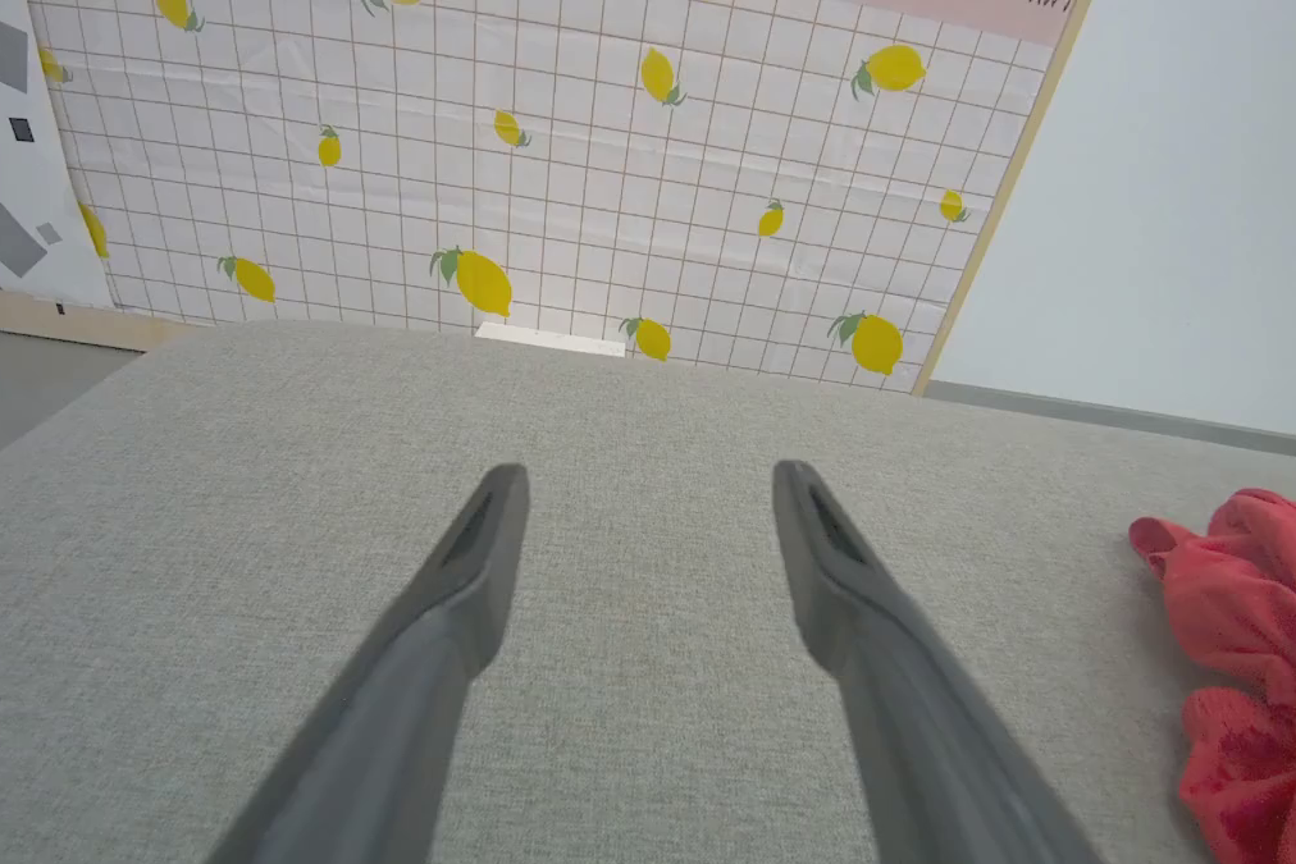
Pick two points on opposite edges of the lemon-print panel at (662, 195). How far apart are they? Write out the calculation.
True size ~ 128.6 cm
Edges: (77, 195), (998, 195)
Size in the image = 998 - 77 = 921 px
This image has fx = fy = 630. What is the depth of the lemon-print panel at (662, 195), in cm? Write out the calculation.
Distance from the camera = focal length * true size / size in the image = 630 * 128.6 / 921 = 88.0 cm
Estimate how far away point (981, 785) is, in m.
0.069
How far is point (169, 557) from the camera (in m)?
0.246
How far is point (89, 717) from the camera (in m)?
0.190
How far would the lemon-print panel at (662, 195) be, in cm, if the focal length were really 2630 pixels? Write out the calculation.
Distance from the camera = focal length * true size / size in the image = 2630 * 128.6 / 921 = 367.2 cm
